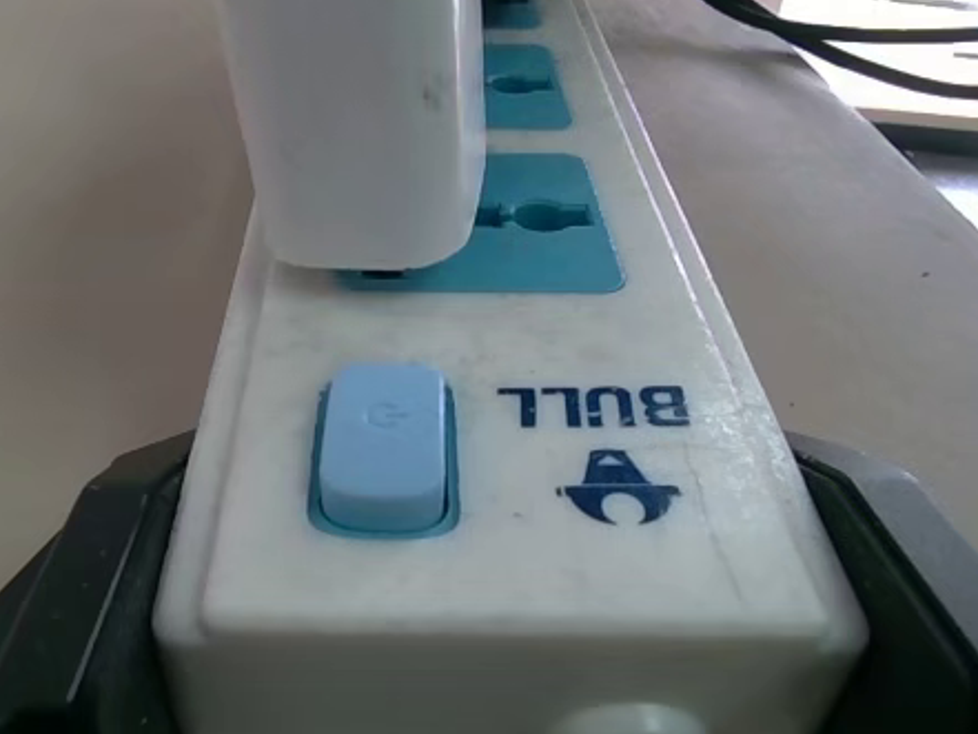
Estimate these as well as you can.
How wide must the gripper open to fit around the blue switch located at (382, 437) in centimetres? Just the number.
1.2
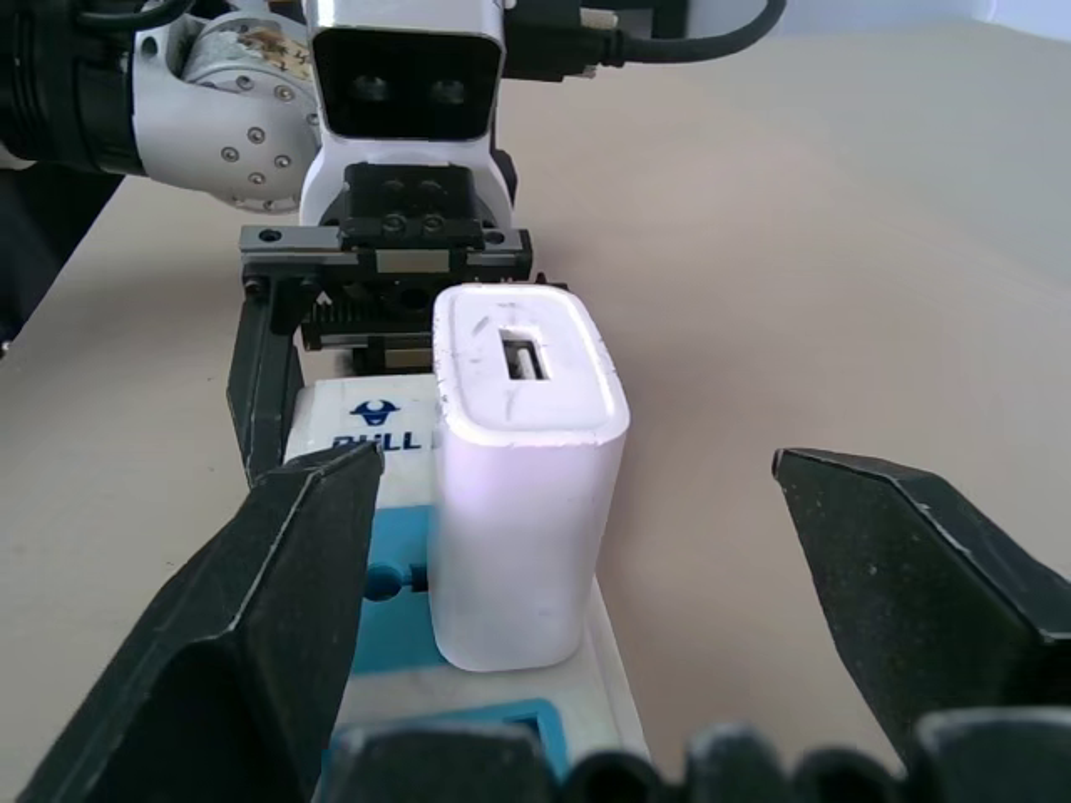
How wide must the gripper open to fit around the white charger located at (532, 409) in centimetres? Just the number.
2.4
